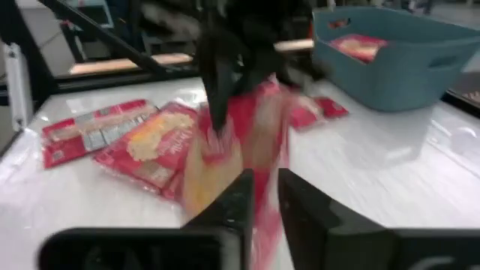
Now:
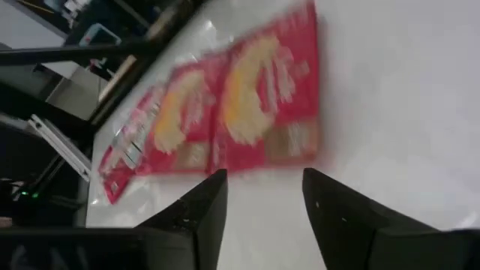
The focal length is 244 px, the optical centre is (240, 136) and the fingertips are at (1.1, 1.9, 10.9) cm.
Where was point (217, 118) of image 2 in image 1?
[188, 159]
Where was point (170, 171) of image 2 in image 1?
[131, 174]
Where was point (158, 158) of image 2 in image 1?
[124, 158]
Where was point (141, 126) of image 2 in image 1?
[117, 123]
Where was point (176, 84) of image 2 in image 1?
[168, 115]
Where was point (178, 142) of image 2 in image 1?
[148, 156]
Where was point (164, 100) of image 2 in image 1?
[152, 119]
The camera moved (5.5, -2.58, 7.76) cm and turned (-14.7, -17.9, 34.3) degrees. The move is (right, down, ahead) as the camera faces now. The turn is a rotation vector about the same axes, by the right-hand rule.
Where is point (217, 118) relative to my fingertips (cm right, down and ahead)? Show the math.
In image 1: (188, 159)
Lens distortion: small
With the camera's turn undone = (188, 159) rotated by (14.7, 17.9, -34.3) degrees = (264, 102)
Shift in x = 264 − 217 = 47 px
Pixels from centre = 264 − 240 = 24 px
Depth = (focal length × move right − pixels from centre × move ahead) / shift = (244 × 5.5 − 24 × 7.76) / 47 = (1342 − 186.24) / 47 = 1155.76 / 47 = 24.6 cm
Right of the camera = (x − centre x) × depth / focal length = (217 − 240) × 24.6 / 244 = -2.3 cm
Down from the camera = (y − centre y) × depth / focal length = (118 − 136) × 24.6 / 244 = -1.8 cm
Offset = (right, down, depth) − fingertips = (-2.3, -1.8, 24.6) − (1.1, 1.9, 10.9) = (-3.4, -3.7, 13.7) cm
If I closed now, would that point be between the fingertips? no
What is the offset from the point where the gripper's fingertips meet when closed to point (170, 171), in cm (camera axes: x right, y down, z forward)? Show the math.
In image 1: (131, 174)
Lens distortion: small
With the camera's turn undone = (131, 174) rotated by (14.7, 17.9, -34.3) degrees = (230, 142)
Shift in x = 230 − 170 = 60 px
Pixels from centre = 230 − 240 = -10 px
Depth = (focal length × move right − pixels from centre × move ahead) / shift = (244 × 5.5 − (-10) × 7.76) / 60 = (1342 − (-77.6)) / 60 = 1419.6 / 60 = 23.7 cm
Right of the camera = (x − centre x) × depth / focal length = (170 − 240) × 23.7 / 244 = -6.8 cm
Down from the camera = (y − centre y) × depth / focal length = (171 − 136) × 23.7 / 244 = 3.4 cm
Offset = (right, down, depth) − fingertips = (-6.8, 3.4, 23.7) − (1.1, 1.9, 10.9) = (-7.9, 1.5, 12.8) cm
If I closed now, would that point be between the fingertips? no
